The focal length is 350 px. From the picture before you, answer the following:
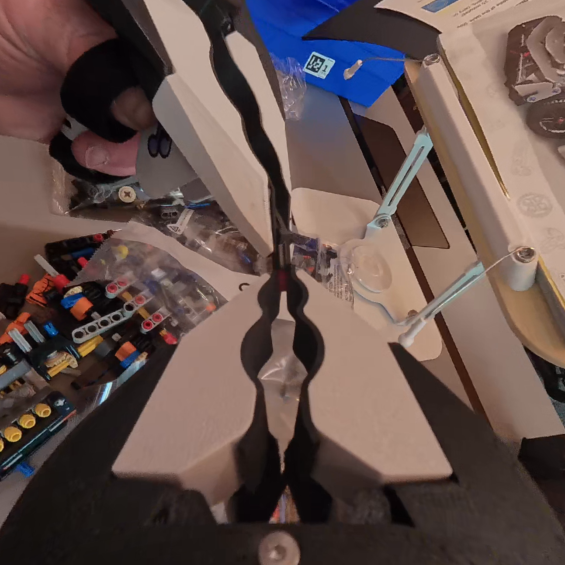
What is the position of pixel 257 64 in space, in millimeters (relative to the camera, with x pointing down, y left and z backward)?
(-96, 11, -168)

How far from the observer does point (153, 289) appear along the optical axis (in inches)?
9.64

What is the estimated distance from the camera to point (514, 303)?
0.746 feet

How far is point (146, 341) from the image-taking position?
0.231m

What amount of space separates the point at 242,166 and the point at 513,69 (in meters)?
0.263

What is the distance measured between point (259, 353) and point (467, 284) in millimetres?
255

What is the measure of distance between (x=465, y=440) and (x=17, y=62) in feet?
0.678

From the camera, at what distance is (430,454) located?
0.211 ft

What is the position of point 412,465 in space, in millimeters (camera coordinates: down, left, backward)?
(34, -24, -62)

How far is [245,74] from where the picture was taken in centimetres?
15.5

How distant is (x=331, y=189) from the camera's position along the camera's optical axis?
1.537 feet

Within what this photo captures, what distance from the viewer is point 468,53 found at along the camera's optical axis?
29.4cm

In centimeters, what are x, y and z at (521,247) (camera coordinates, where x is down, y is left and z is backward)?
(-2.0, -14.9, -21.9)

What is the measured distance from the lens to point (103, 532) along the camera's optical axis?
0.170ft

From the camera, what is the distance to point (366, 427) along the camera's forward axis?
70mm

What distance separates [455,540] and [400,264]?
427 mm
